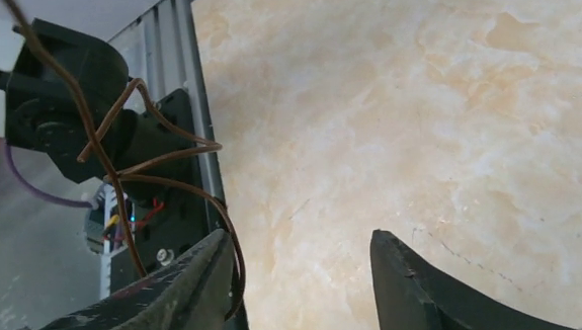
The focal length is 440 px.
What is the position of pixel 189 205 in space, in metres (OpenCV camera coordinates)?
(-0.082, 0.034, 0.364)

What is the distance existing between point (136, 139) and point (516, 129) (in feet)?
0.910

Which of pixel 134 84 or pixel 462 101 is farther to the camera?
pixel 134 84

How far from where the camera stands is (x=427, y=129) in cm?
28.8

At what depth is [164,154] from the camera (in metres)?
0.375

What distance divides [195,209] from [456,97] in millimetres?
216

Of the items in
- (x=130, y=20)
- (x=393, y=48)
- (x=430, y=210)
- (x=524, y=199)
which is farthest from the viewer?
(x=130, y=20)

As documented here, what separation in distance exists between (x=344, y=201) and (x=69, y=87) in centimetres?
19.7

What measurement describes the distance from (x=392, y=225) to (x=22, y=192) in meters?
0.473

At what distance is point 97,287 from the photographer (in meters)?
0.385

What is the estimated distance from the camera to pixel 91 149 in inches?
12.48

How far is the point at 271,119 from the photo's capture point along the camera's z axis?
14.80 inches

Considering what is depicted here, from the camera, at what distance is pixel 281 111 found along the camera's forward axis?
374mm

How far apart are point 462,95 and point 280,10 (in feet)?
0.764

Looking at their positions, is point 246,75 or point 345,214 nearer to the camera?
point 345,214

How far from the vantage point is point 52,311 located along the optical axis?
40.2cm

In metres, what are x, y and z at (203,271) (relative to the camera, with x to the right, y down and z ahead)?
(-0.022, 0.027, 0.111)

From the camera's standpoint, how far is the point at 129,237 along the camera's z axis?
1.241 feet

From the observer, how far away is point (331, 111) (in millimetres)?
343

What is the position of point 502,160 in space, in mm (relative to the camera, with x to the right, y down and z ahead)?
(124, -3, 249)

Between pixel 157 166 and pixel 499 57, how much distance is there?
275 millimetres

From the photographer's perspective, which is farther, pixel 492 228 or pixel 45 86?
pixel 45 86

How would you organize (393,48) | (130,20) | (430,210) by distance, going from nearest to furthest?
(430,210) → (393,48) → (130,20)
